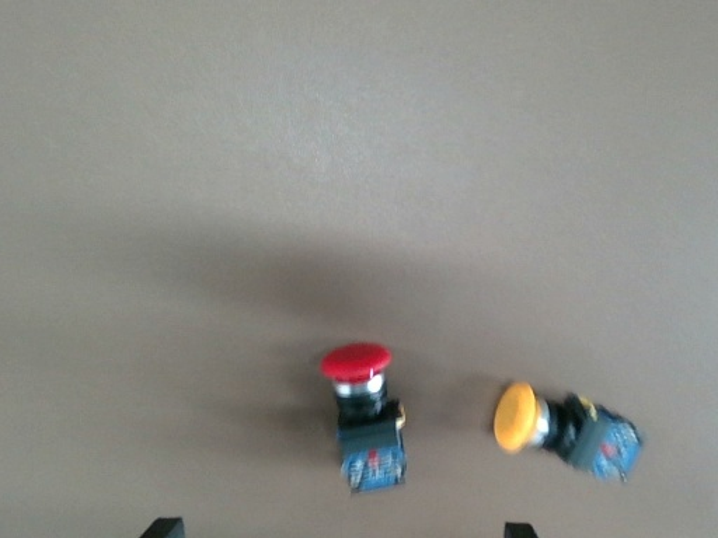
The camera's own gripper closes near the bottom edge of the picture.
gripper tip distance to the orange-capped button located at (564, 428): 0.182 m
